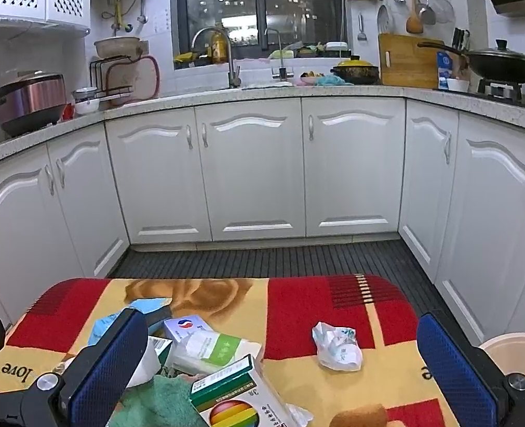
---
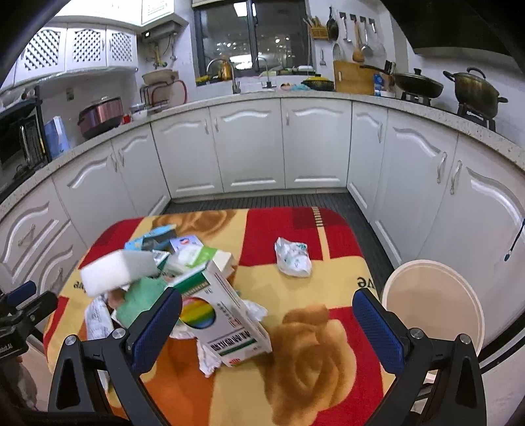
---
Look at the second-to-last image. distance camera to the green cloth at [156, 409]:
7.2 inches.
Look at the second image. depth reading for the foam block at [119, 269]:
5.4 inches.
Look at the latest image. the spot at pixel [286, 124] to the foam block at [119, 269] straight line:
50.1 inches.
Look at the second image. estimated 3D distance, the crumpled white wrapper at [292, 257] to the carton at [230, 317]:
5.1 inches.
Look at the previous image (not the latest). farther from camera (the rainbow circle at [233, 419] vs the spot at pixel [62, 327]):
The spot at pixel [62, 327].
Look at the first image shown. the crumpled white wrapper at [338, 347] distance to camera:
11.6 inches.
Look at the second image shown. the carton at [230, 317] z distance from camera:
6.2 inches.
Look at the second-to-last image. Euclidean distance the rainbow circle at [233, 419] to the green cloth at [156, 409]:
2.1 inches.
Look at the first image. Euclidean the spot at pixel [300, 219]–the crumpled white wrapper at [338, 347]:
48.0 inches.
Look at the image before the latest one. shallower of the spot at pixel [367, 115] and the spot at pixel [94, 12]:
The spot at pixel [367, 115].
